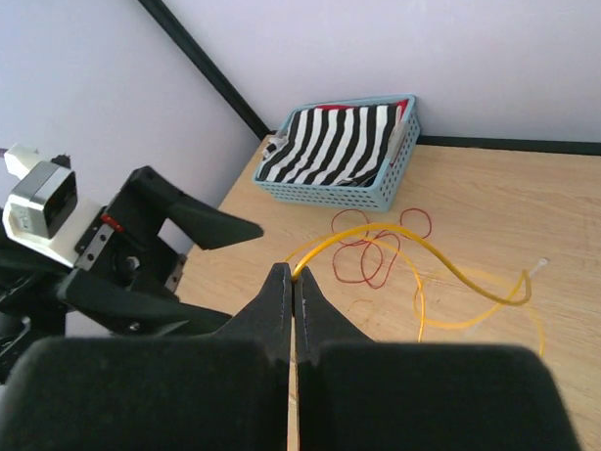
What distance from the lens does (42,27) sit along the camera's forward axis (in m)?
0.677

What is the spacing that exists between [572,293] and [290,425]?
1.639ft

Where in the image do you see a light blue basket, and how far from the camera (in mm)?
[381,191], 623 mm

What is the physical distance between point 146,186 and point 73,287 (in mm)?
109

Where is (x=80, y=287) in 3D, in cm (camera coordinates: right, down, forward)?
(-14.9, 4.2, 26.0)

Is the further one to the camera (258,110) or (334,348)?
(258,110)

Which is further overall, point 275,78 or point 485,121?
point 275,78

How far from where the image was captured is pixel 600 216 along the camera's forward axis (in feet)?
1.573

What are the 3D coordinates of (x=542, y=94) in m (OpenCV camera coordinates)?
(0.343, -0.186, 0.536)

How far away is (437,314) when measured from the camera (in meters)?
0.527

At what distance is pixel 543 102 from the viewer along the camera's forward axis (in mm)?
546

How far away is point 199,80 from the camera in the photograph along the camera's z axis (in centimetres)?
91.0

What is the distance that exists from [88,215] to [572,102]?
0.609m

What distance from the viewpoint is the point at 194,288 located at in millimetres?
844

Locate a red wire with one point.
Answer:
(366, 254)

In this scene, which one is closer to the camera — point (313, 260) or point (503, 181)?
point (503, 181)

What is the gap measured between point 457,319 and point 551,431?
52.7 cm

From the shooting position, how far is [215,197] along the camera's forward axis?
100.7cm

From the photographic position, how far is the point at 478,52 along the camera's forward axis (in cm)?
53.2

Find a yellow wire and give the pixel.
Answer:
(451, 267)
